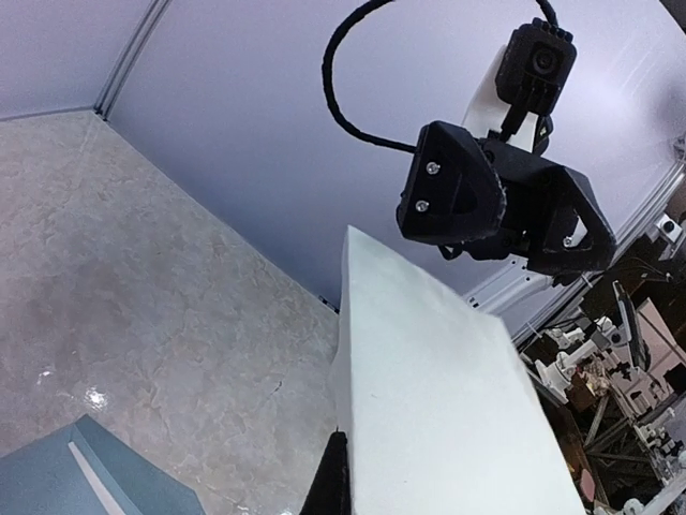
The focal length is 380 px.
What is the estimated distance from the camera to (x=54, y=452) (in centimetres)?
21.7

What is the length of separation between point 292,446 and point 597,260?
371 millimetres

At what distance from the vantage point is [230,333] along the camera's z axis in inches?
18.78

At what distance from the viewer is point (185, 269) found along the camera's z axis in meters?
0.505

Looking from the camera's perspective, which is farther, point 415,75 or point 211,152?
point 211,152

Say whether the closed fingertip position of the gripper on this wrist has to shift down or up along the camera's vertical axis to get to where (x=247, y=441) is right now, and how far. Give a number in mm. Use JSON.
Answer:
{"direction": "down", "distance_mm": 146}

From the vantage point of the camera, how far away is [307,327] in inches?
23.68

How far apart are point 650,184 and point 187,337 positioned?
2.835 ft

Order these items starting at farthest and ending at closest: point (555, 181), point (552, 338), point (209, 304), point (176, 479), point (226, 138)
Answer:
point (552, 338), point (226, 138), point (209, 304), point (176, 479), point (555, 181)

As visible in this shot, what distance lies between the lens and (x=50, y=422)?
233 mm

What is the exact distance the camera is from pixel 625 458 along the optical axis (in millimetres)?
2426

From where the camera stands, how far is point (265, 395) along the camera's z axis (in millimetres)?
436

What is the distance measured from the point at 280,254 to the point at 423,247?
284mm

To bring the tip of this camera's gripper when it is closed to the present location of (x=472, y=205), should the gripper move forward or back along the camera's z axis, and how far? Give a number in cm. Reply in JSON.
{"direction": "forward", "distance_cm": 11.4}

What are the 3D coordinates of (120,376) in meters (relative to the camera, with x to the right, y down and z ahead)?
(-0.222, 0.117, 0.319)

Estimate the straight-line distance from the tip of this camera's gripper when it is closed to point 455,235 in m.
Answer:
0.131

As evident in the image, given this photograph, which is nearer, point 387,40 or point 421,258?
point 387,40

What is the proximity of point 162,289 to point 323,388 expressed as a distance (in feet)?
0.848

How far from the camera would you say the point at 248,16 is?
59.3 centimetres

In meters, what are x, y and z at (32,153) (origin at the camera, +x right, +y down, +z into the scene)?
(-0.470, -0.157, 0.420)

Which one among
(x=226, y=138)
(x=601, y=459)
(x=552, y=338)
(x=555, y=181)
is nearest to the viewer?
(x=555, y=181)

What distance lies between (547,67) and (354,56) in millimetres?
507

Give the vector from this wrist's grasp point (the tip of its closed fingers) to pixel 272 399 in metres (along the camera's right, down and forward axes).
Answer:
(-0.089, 0.123, 0.346)

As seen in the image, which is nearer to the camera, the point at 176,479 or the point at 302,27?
the point at 176,479

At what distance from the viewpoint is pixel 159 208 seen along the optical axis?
0.561 meters

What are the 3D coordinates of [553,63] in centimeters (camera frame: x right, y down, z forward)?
(11.4, -10.6, 16.6)

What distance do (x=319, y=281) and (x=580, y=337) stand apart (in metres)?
0.978
